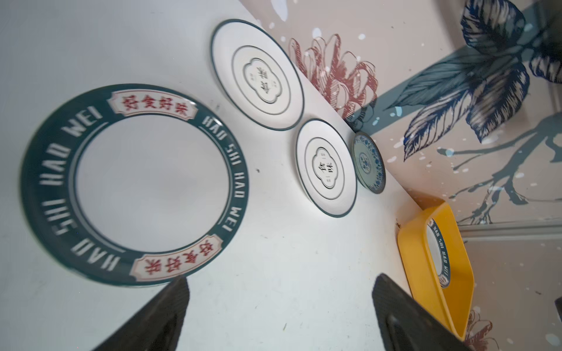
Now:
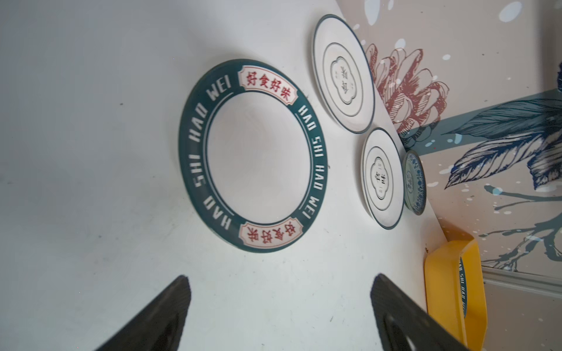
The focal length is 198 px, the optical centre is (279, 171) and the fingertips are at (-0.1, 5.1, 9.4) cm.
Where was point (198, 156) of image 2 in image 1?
[60, 200]
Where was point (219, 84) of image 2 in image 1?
[82, 118]
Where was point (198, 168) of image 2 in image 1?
[61, 213]
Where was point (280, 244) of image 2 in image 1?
[192, 267]
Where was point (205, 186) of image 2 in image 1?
[75, 230]
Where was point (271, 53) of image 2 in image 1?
[159, 71]
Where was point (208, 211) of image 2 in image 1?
[79, 258]
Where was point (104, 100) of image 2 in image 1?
out of view
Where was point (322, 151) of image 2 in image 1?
[239, 158]
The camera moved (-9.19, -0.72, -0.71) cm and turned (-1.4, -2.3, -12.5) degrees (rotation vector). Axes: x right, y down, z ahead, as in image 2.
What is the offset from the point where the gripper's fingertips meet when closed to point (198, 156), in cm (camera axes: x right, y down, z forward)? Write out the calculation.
Match in image 1: (60, 200)
Lens distortion: small
Corrected for the turn = (60, 200) rotated by (1.4, 2.3, 12.5) degrees = (76, 149)
Parallax in x = 76 - 198 = -122 px
Pixels from centre = 76 - 279 = -203 px
Depth = (focal length × move right - pixels from centre × move ahead) / parallax = (198 × (-9.19) - (-203) × (-0.71)) / (-122) = (-1819.62 - 144.13) / (-122) = -1963.75 / (-122) = 16.1 cm
Right of the camera = (x - centre x) × depth / focal length = (198 - 279) × 16.1 / 198 = -6.6 cm
Down from the camera = (y - centre y) × depth / focal length = (156 - 171) × 16.1 / 198 = -1.2 cm
From the fingertips = (right, down, depth) - fingertips = (-6.6, -1.2, 16.1) - (-0.1, 5.1, 9.4) = (-6.5, -6.3, 6.7) cm
Is that point where the fingertips would close? no
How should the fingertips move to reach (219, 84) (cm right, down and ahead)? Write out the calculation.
Match in image 1: (82, 118)
Lens distortion: small
Corrected for the turn = (82, 118) rotated by (1.4, 2.3, 12.5) degrees = (111, 75)
Parallax in x = 111 - 219 = -108 px
Pixels from centre = 111 - 279 = -168 px
Depth = (focal length × move right - pixels from centre × move ahead) / parallax = (198 × (-9.19) - (-168) × (-0.71)) / (-108) = (-1819.62 - 119.28) / (-108) = -1938.9 / (-108) = 18.0 cm
Right of the camera ≈ -5.5 cm
Down from the camera ≈ -7.4 cm
From the fingertips = (right, down, depth) - fingertips = (-5.5, -7.4, 18.0) - (-0.1, 5.1, 9.4) = (-5.4, -12.5, 8.6) cm
Is that point where the fingertips would close? no
